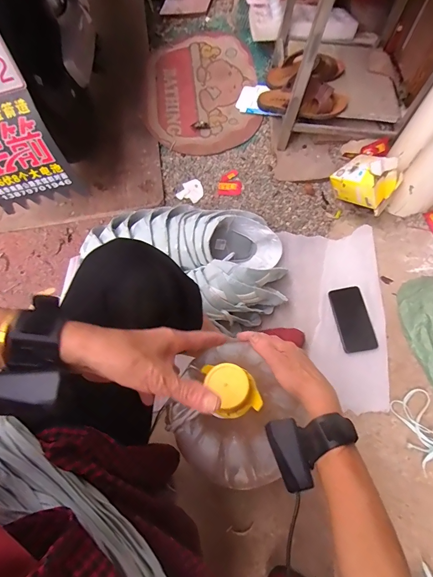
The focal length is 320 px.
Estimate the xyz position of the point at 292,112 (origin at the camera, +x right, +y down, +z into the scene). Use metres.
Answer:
(0.207, -0.475, 0.898)

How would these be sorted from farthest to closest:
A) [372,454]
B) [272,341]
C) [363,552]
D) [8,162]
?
[8,162]
[372,454]
[272,341]
[363,552]

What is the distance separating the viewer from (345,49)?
1054 millimetres

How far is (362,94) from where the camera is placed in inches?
38.71

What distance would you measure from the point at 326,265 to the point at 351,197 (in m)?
0.200

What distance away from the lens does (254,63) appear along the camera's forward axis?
113.4 cm

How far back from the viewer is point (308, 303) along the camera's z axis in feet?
2.616

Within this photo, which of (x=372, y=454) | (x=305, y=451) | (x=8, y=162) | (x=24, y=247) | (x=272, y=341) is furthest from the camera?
(x=24, y=247)

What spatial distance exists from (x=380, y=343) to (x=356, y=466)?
0.466m

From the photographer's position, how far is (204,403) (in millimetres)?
278

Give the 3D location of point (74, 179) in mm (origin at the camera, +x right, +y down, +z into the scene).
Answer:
(-393, -300, 918)

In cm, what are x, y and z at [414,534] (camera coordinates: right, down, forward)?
(36.5, 45.5, 56.7)

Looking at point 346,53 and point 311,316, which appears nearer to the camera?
point 311,316

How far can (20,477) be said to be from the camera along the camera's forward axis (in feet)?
1.009

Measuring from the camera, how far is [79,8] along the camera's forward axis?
88.5cm

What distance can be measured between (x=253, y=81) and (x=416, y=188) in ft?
2.158

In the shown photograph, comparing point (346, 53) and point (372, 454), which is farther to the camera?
point (346, 53)

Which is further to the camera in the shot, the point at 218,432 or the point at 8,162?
the point at 8,162

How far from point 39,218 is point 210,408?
0.886 m

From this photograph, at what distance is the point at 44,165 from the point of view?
29.31 inches

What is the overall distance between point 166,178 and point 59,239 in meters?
0.351

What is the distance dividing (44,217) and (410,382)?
1.029 meters

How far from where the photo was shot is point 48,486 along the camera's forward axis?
1.012 ft
